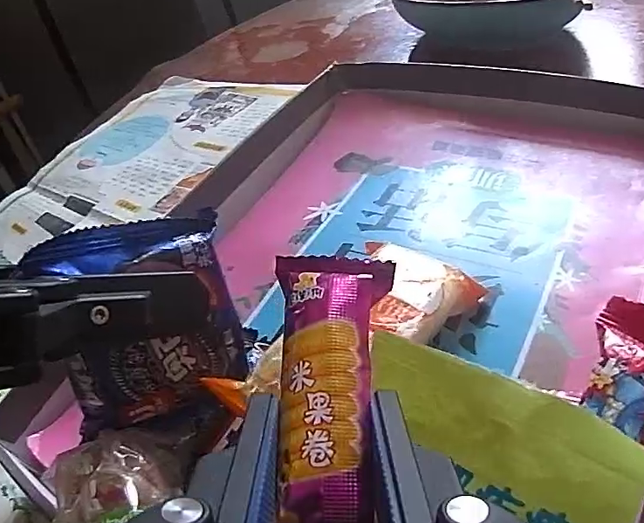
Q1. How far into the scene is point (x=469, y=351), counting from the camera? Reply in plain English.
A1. Point (x=469, y=351) sits 189 millimeters from the camera.

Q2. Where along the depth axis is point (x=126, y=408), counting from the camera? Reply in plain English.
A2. The camera is separated from point (x=126, y=408) by 149 millimeters.

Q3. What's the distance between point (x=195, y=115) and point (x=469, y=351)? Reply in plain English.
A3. Going straight from point (x=195, y=115) to point (x=469, y=351) covers 335 millimeters.

